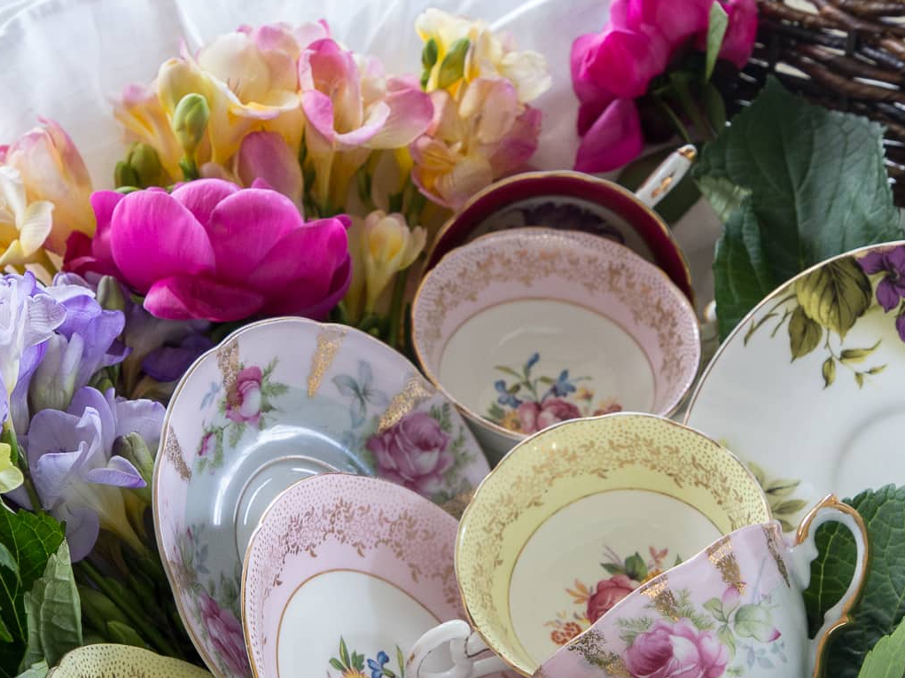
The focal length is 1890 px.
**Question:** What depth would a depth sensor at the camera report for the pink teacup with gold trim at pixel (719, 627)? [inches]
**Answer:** 20.8 inches

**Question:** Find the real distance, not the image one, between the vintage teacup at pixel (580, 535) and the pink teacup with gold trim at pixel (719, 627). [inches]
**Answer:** 3.1 inches

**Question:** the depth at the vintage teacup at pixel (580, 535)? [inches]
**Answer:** 23.5 inches

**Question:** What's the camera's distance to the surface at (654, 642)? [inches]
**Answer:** 20.7 inches

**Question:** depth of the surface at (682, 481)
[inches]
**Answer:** 23.4 inches

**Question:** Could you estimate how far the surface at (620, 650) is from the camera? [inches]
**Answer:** 20.7 inches

